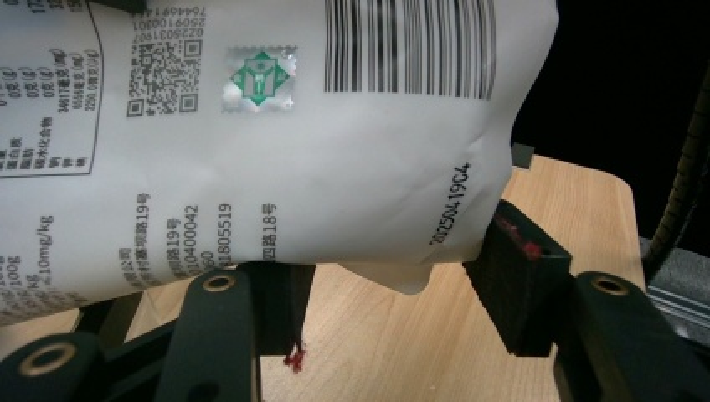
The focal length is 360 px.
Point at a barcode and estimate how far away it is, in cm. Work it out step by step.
Position in the image: (411, 46)
Opposite edges: (327, 49), (494, 49)
Apparent size = 494 - 327 = 167 px
True size: about 2.9 cm
Depth = focal length * true size / apparent size = 360 * 2.9 / 167 = 6.3 cm
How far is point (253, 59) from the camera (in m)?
0.062
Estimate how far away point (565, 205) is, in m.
0.288
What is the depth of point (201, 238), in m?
0.061
